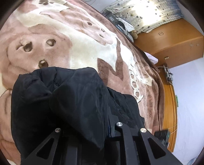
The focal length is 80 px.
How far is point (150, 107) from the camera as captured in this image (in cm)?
61.9

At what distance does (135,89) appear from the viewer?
514 mm

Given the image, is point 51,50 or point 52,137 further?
point 51,50

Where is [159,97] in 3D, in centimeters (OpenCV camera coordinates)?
(68.6, 9.8, 72.5)

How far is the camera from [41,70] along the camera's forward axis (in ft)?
0.43

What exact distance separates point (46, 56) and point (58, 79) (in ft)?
0.32

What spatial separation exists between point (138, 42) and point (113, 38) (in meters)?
1.09

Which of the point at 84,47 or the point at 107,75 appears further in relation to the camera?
the point at 107,75

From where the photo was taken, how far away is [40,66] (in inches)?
6.09

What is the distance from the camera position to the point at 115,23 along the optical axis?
95.9cm

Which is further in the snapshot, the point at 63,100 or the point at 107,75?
the point at 107,75

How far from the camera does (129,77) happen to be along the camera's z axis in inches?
18.96

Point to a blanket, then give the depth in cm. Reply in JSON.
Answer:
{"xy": [71, 42], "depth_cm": 23.2}

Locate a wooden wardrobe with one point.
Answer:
(169, 43)

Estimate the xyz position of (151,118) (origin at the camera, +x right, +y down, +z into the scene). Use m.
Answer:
(0.473, 0.283, 0.590)

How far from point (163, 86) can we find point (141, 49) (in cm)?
75.0

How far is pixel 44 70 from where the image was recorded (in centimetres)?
13.7

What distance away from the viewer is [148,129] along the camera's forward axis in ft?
1.82

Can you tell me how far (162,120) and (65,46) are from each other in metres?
1.12
